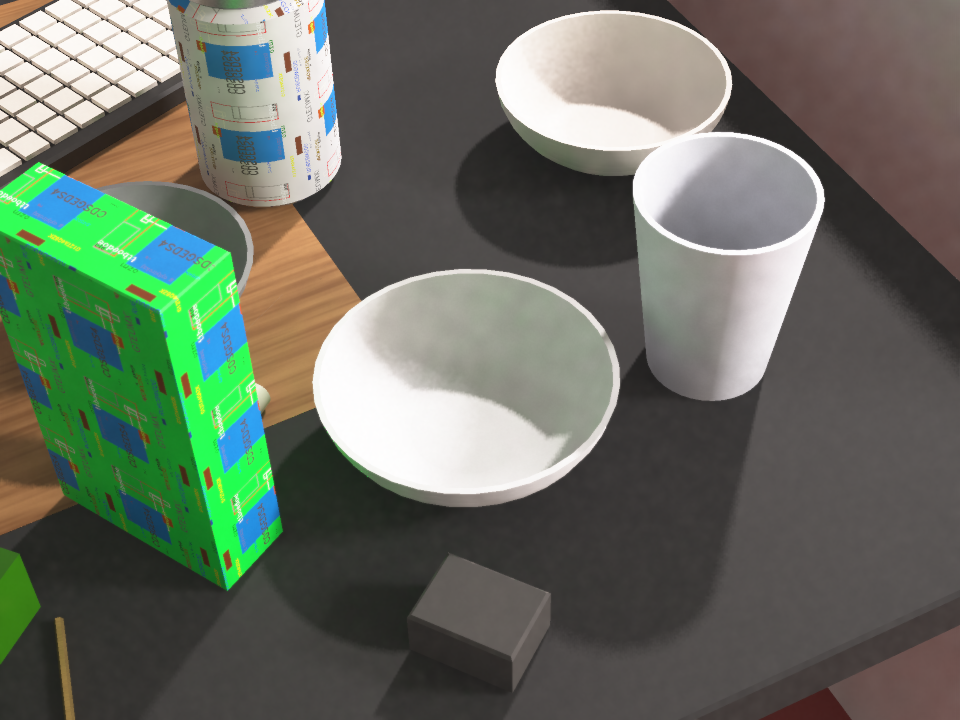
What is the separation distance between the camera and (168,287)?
20.68 inches

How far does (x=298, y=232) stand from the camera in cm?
79.6

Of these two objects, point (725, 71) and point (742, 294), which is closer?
point (742, 294)

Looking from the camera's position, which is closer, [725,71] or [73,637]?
[73,637]

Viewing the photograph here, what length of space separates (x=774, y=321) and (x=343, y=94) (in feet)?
1.07

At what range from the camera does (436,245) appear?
78.7cm

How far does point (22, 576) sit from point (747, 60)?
67.0 cm

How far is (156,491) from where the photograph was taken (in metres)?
0.61

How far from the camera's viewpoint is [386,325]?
2.325 ft

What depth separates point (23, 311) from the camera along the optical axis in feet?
1.90

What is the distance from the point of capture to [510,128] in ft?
2.80

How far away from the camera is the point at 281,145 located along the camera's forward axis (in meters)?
0.78

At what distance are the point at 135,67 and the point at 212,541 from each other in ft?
1.22

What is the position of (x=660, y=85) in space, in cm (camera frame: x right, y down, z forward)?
(10.4, -15.8, 86.0)

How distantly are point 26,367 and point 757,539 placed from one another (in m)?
0.32

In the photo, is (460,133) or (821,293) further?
(460,133)

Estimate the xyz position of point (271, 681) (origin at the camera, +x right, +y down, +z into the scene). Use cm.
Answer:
(-8.5, 13.0, 60.7)
